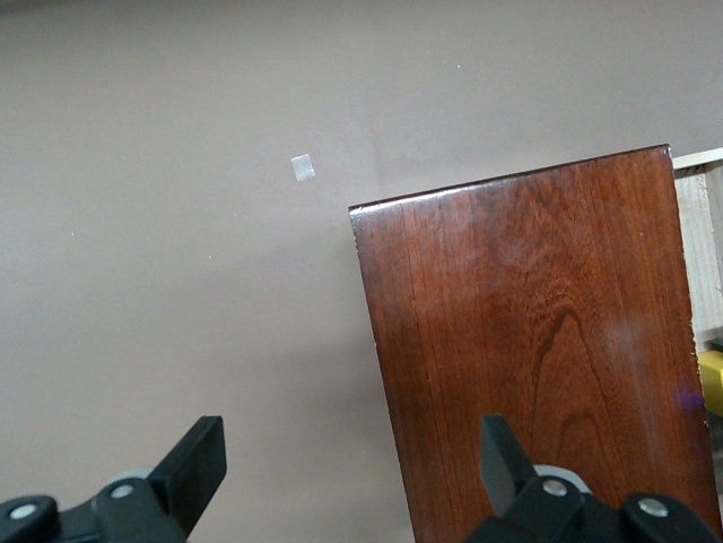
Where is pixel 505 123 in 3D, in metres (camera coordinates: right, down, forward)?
(0.174, -0.189, 0.540)

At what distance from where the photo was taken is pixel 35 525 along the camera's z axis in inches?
3.76

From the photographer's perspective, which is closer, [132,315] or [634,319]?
[634,319]

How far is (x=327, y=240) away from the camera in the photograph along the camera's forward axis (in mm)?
556

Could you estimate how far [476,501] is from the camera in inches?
14.45

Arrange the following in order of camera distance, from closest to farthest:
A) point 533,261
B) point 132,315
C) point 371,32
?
point 533,261, point 371,32, point 132,315

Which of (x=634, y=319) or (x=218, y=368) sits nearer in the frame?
(x=634, y=319)

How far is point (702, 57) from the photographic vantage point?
530 millimetres

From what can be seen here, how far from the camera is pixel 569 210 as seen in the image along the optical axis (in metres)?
0.344

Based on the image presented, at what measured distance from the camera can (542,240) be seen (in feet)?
1.136

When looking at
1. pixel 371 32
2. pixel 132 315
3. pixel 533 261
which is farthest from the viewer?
pixel 132 315

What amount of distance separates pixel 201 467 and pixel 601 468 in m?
0.352

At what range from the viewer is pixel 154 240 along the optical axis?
56.0 cm

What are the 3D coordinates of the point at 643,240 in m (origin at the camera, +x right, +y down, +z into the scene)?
(0.221, -0.029, 0.345)

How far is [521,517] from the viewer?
0.311 ft

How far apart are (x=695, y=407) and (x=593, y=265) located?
0.482 feet

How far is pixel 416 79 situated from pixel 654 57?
292mm

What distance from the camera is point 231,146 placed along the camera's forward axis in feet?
1.798

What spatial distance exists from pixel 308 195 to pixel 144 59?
0.873 feet

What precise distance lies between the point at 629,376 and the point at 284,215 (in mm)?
408

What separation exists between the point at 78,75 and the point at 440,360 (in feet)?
1.845

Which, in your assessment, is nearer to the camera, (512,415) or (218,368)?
(512,415)

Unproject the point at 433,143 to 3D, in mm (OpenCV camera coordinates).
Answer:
(85, -166, 544)
